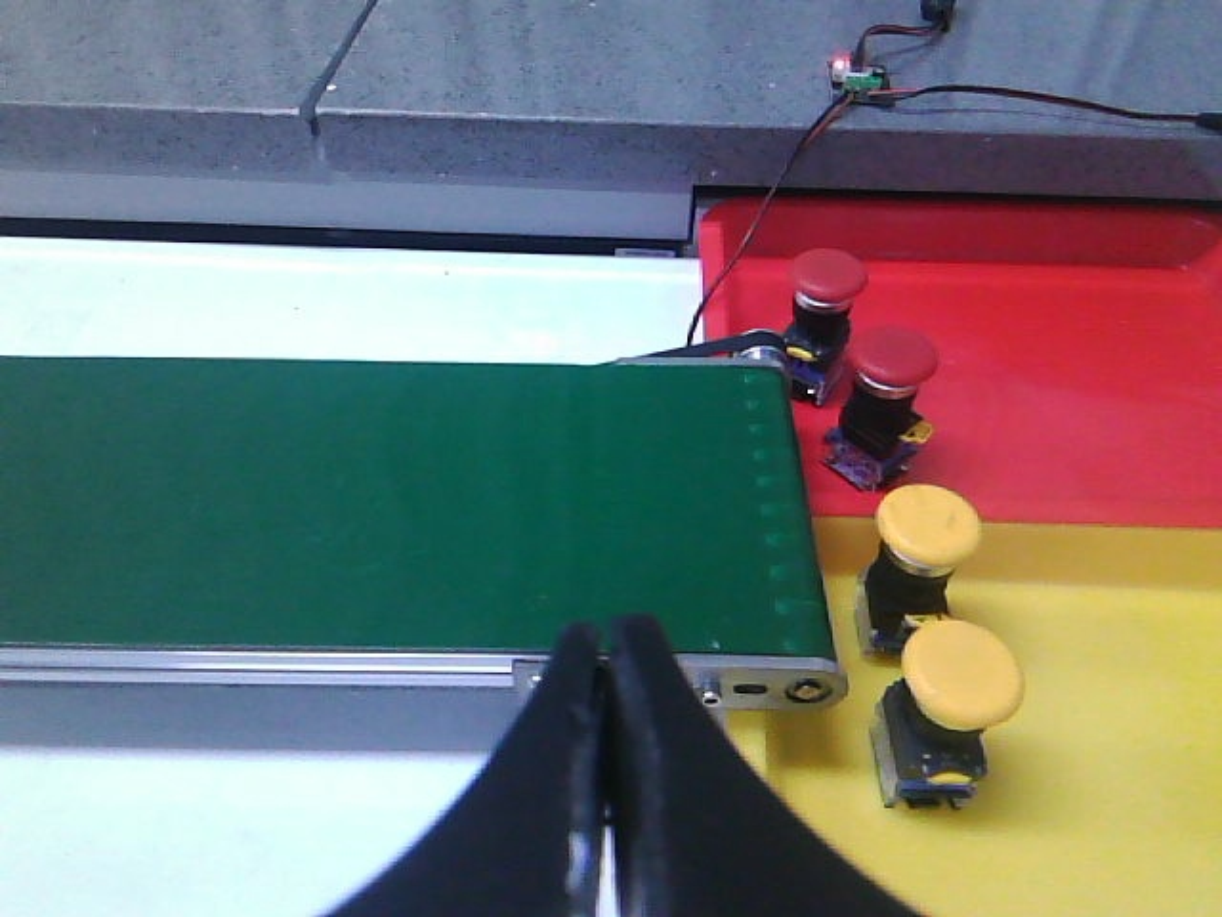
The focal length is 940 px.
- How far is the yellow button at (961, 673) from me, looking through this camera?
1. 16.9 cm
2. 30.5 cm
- 2
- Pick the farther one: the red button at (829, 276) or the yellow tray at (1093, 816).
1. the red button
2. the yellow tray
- 1
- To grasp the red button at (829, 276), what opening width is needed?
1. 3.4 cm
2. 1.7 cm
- 1
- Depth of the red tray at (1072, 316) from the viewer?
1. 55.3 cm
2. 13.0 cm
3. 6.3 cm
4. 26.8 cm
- 1
